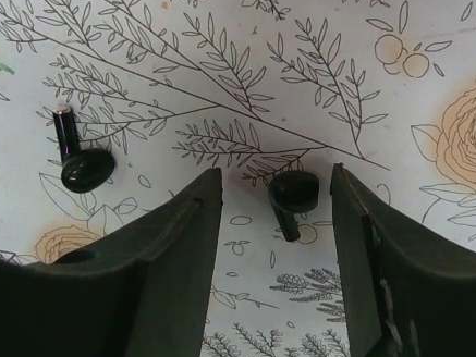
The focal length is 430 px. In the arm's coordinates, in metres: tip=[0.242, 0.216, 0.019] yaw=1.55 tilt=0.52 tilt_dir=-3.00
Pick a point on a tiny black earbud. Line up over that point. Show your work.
Tiny black earbud: at (293, 189)
Spot straight below the gripper: (276, 178)
Offset right in the picture ≈ 0.006 m
Offset up in the picture ≈ -0.003 m
Picture right, in the arm's axes = (cos(yaw), sin(yaw)) = (cos(1.55), sin(1.55)) = (0.021, 1.000)
Picture up, in the arm's axes = (-sin(yaw), cos(yaw)) = (-1.000, 0.021)
Move = offset right · picture right + offset up · picture up = 0.006 · (0.021, 1.000) + (-0.003) · (-1.000, 0.021) = (0.003, 0.006) m
Target = tip + move = (0.242, 0.216) + (0.003, 0.006) = (0.245, 0.222) m
Distance to move = √(0.003² + 0.006²) = 0.007 m
Lined up before the move (within 0.02 m)? 0.007 < 0.02, so yes
